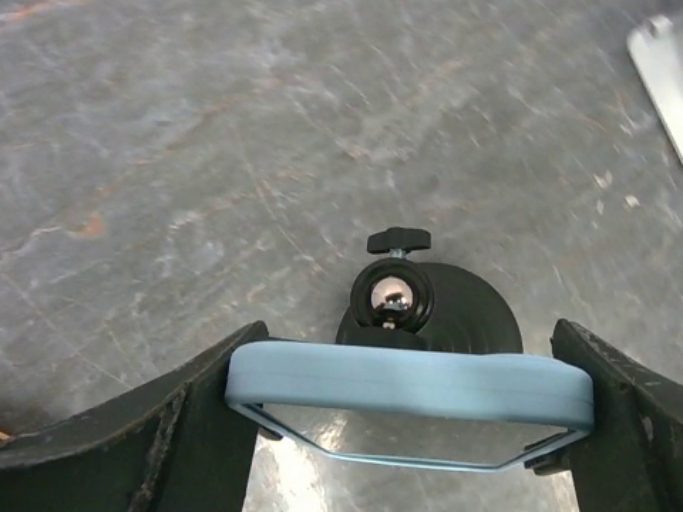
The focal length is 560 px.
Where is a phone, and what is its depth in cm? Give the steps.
Location: (409, 388)
Edges: (226, 398), (594, 418)
Size in pixels = √((594 - 226)² + (418 - 398)²) = 369 px
True size ≈ 7.0 cm
Depth = focal length · true size / size in pixels = 560 · 7.0 / 369 = 10.6 cm
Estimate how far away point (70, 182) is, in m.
0.34
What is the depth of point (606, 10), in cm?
39.2
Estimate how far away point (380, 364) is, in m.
0.10
